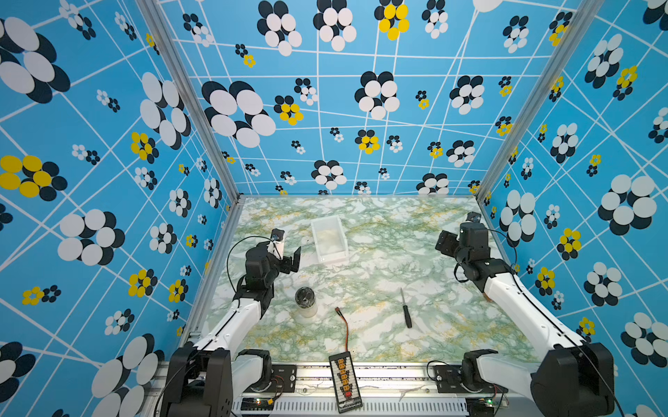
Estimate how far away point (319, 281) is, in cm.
95.4
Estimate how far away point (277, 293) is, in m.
0.92
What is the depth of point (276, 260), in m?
0.76
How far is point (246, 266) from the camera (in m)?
0.64
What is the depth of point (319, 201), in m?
1.22
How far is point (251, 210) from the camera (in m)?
1.18
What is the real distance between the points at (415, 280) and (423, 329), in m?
0.17
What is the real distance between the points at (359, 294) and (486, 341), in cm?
43.0
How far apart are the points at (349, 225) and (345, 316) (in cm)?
39.0
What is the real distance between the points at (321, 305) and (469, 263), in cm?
50.9
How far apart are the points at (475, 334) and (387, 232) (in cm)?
47.8
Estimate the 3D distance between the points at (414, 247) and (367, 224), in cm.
22.2
